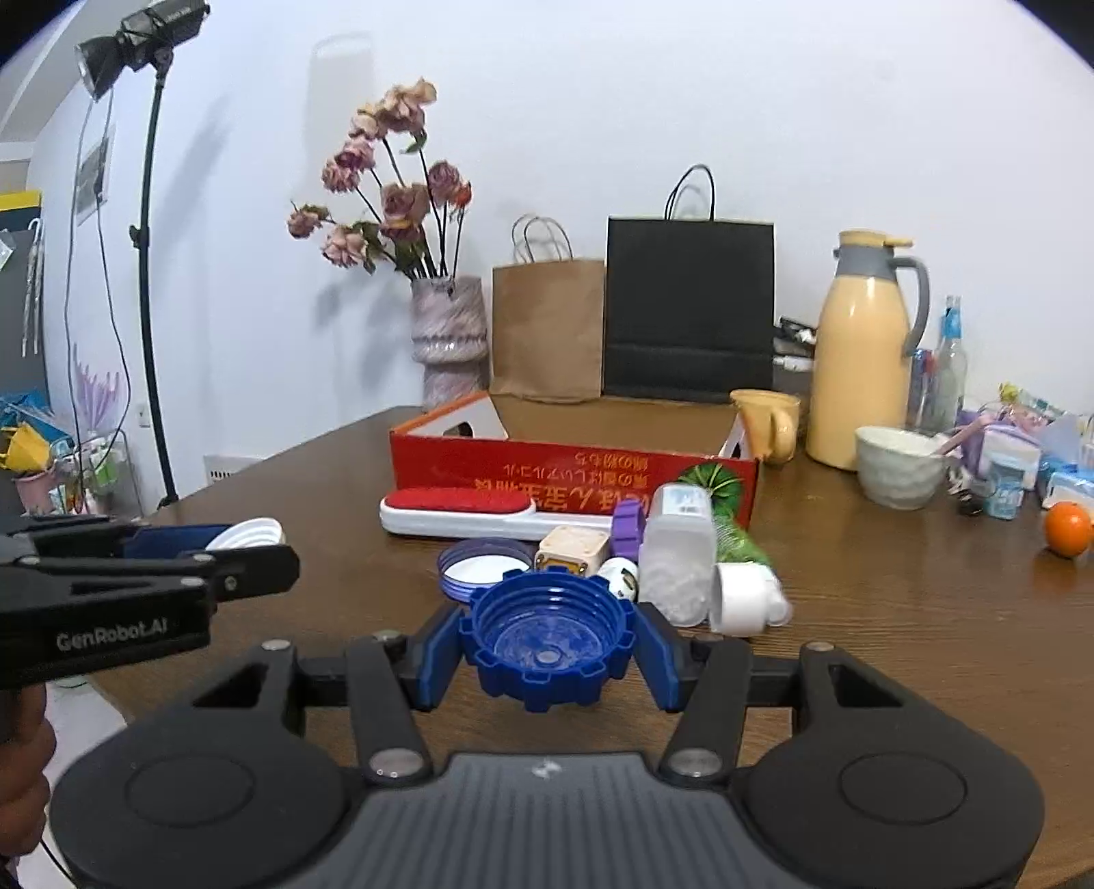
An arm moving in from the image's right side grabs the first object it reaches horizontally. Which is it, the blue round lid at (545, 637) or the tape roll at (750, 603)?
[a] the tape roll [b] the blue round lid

[a]

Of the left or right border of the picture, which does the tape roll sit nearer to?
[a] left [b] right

[b]

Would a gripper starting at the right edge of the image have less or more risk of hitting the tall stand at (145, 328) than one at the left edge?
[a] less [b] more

[a]

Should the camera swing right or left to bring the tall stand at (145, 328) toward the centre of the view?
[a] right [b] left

[b]

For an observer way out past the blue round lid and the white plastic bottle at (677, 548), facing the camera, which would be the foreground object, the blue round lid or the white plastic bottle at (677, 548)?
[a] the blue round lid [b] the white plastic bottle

[b]

